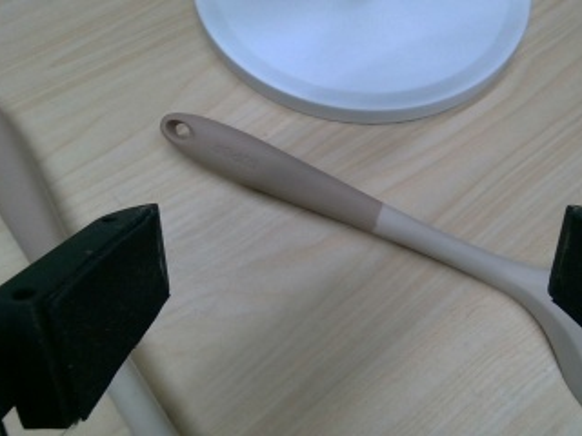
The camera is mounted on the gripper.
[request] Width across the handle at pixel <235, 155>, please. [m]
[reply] 0.021
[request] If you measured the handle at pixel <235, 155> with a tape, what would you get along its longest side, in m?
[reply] 0.116
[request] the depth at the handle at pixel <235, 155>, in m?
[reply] 0.189
